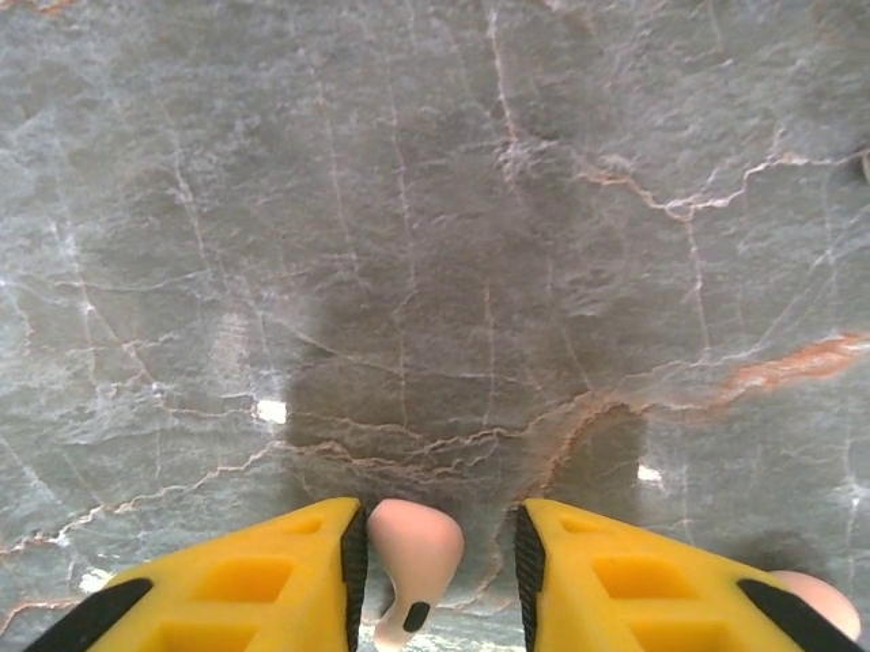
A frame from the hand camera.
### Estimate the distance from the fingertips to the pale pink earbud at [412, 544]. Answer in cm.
0.8 centimetres.

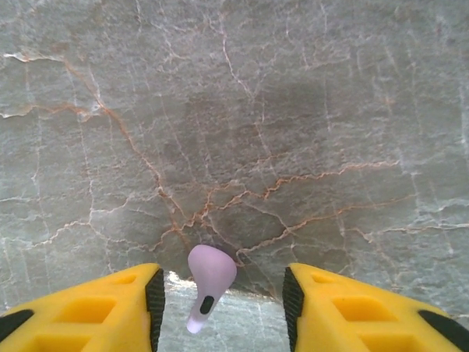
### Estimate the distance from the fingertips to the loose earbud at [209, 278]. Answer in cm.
0.6 centimetres.

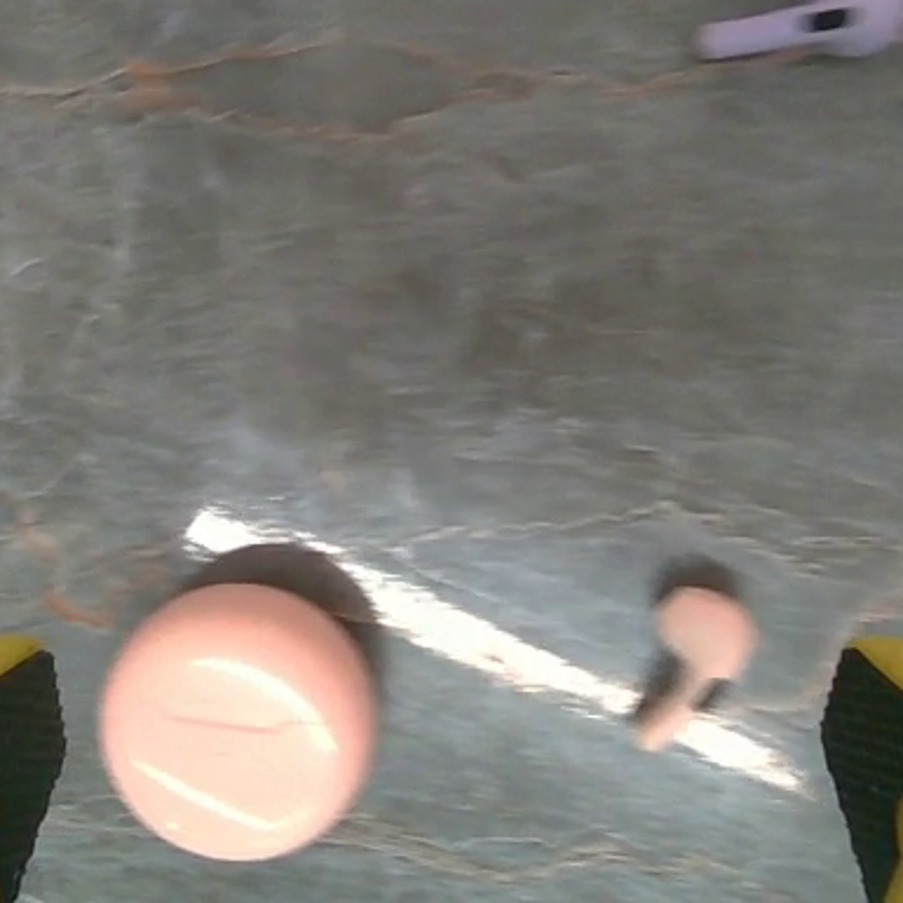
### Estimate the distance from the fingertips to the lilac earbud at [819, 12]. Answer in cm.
11.6 centimetres.

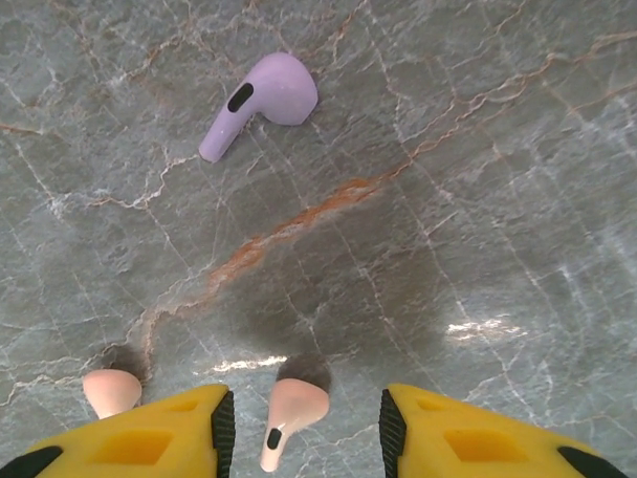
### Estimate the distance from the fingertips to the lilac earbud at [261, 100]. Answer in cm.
6.9 centimetres.

